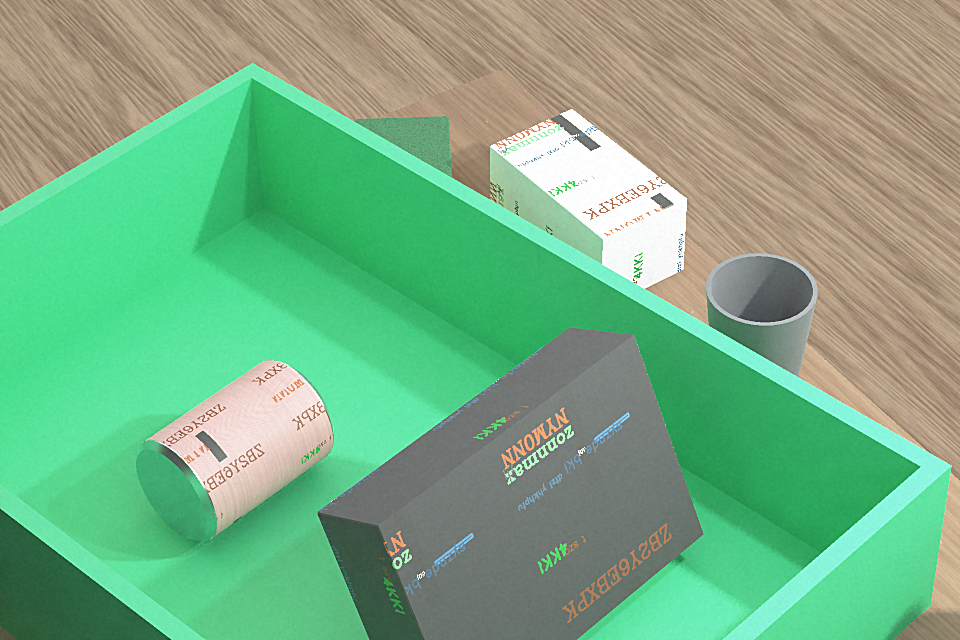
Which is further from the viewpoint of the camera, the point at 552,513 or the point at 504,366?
the point at 504,366

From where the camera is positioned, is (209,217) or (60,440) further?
(209,217)

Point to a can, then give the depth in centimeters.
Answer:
(235, 450), 160.5 centimeters

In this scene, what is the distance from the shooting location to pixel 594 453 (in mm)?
1536

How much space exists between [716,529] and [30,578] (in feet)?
1.416

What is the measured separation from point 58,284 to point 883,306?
1575 mm

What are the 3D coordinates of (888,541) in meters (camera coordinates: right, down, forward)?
(0.236, 0.128, 1.494)

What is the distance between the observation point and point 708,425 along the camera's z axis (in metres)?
1.640

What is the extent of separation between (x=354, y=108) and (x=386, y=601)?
2.031m

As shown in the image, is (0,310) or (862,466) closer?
(862,466)

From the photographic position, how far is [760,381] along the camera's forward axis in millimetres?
1580

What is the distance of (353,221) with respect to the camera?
181.4 cm

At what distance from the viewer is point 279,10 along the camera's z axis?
3.624 m

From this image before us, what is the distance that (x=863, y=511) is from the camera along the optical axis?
1.572 metres

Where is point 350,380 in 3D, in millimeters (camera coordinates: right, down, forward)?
(-88, 41, 1749)

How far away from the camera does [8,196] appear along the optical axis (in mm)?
3316

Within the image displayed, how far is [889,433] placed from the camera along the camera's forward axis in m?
1.535

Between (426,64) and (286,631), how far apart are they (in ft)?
6.614
